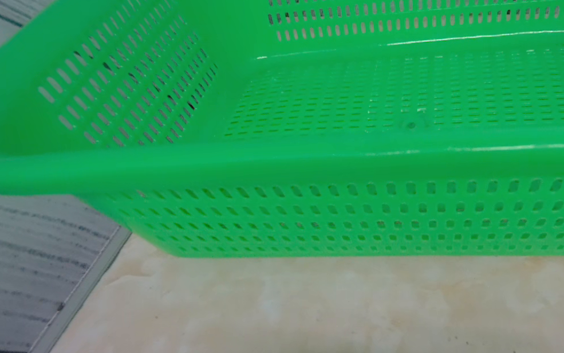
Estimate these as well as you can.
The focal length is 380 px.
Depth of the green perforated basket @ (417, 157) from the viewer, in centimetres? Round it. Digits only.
11
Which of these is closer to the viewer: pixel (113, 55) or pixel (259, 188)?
pixel (259, 188)
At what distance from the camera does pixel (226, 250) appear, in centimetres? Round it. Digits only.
21
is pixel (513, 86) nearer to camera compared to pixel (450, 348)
No.
